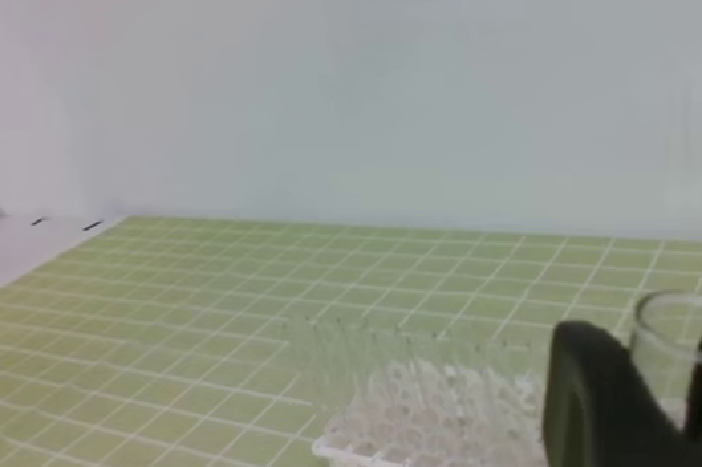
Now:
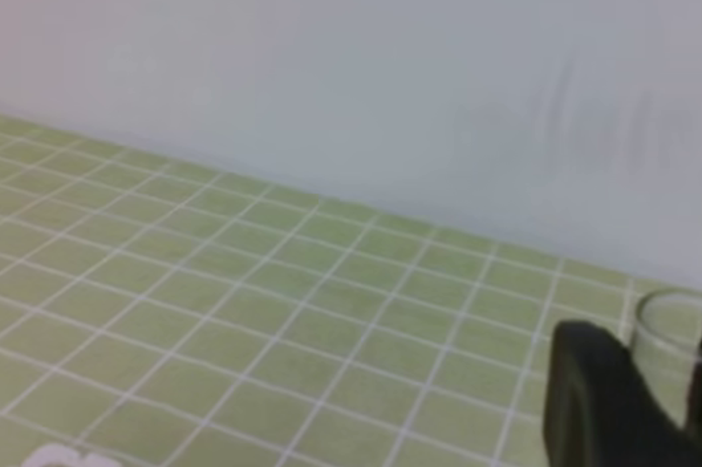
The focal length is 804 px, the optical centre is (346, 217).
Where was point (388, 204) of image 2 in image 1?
[532, 228]
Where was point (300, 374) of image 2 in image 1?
[483, 333]
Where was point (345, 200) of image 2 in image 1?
[500, 231]
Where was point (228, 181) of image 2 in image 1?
[415, 233]
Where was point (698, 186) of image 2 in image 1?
out of view
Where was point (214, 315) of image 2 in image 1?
[421, 310]
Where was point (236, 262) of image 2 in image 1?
[430, 279]
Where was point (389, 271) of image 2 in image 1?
[537, 269]
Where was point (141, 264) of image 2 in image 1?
[368, 290]
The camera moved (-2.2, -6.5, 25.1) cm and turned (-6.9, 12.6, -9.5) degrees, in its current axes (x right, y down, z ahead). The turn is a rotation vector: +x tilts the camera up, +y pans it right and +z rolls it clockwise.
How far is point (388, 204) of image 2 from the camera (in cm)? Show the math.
Match in image 1: (532, 228)
Lens distortion: small
Corrected for the turn = (532, 228) rotated by (6.9, -12.6, 9.5) degrees = (357, 147)
Shift in y = 147 - 204 = -57 px
Pixels from centre = 147 - 217 = -70 px
Depth = (focal length * move down - pixels from centre * move ahead) / shift = (804 * (-6.5) - (-70) * 25.1) / (-57) = (-5226 - (-1757)) / (-57) = -3469 / (-57) = 60.9 cm
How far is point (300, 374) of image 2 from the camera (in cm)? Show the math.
Match in image 1: (483, 333)
Lens distortion: small
Corrected for the turn = (483, 333) rotated by (6.9, -12.6, 9.5) degrees = (292, 241)
Shift in y = 241 - 374 = -133 px
Pixels from centre = 241 - 217 = 24 px
Depth = (focal length * move down - pixels from centre * move ahead) / shift = (804 * (-6.5) - 24 * 25.1) / (-133) = (-5226 - 602.4) / (-133) = -5828.4 / (-133) = 43.8 cm
